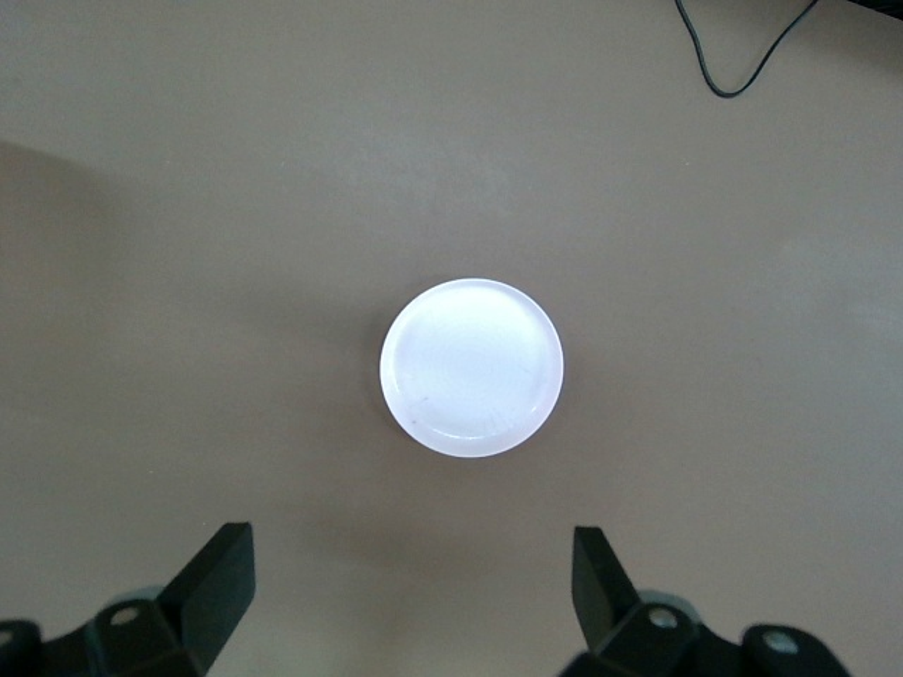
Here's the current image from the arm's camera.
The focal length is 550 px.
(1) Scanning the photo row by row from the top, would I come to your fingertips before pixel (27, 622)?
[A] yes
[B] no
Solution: [A]
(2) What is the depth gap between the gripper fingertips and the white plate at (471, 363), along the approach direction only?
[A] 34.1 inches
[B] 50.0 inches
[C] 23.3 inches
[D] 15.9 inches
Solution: [D]
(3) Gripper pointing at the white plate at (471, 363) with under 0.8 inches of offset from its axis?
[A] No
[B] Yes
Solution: [A]
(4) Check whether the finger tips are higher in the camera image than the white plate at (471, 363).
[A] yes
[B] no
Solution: [B]
